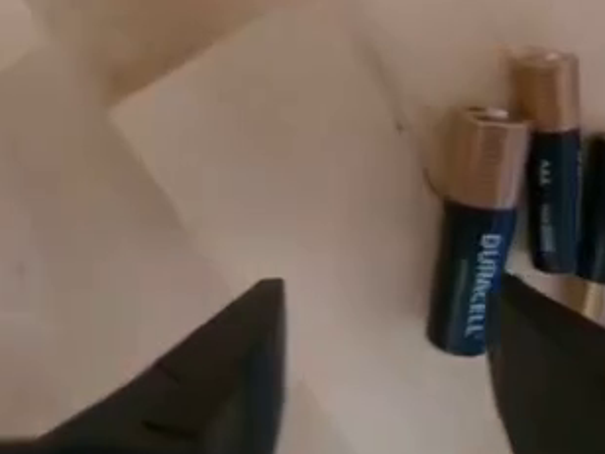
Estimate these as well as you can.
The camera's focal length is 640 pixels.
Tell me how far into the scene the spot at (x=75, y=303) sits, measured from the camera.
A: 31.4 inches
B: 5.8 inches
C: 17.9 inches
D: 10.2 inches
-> B
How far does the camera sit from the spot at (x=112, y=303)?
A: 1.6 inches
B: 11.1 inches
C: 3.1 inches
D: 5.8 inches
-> D
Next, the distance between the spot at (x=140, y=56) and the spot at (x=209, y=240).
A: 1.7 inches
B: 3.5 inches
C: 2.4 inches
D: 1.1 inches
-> A
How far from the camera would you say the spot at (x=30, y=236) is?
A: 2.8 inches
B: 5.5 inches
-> B
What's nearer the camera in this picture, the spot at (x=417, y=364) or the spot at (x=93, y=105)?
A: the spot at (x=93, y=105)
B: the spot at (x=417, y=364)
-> A
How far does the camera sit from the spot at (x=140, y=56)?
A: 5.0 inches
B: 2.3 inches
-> A
